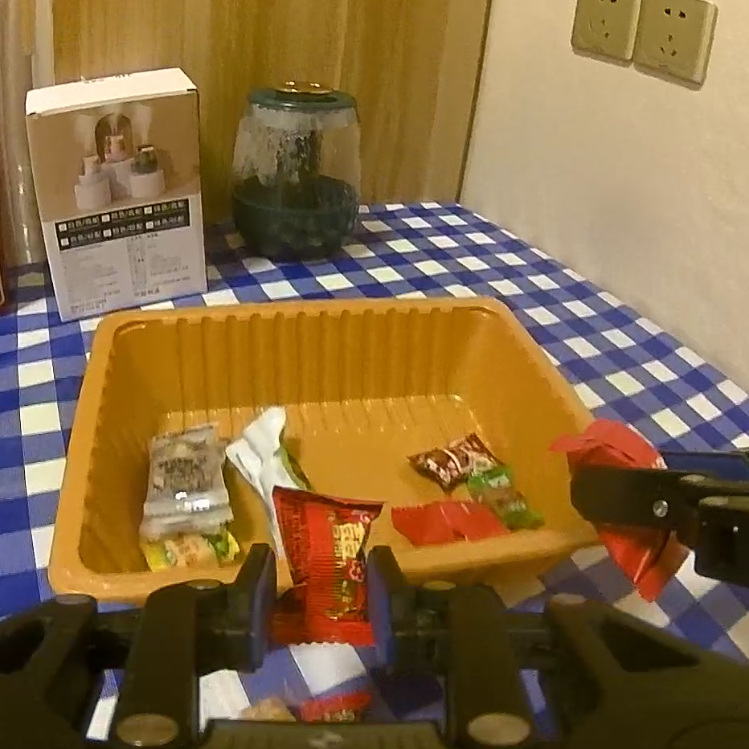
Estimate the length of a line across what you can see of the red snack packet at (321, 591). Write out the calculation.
Actual size ≈ 3.9 cm
Endpoints: (318, 642), (328, 497)
Size in pixels = √((328 - 318)² + (642 - 497)²) = 145 px
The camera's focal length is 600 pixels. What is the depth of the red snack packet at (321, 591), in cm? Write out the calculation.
Distance = focal length · actual size / size in pixels = 600 · 3.9 / 145 = 16.1 cm
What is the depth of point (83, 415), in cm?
28.4
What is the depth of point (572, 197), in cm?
60.3
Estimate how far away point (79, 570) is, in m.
0.212
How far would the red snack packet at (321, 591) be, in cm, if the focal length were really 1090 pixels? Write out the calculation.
Distance = focal length · actual size / size in pixels = 1090 · 3.9 / 145 = 29.3 cm
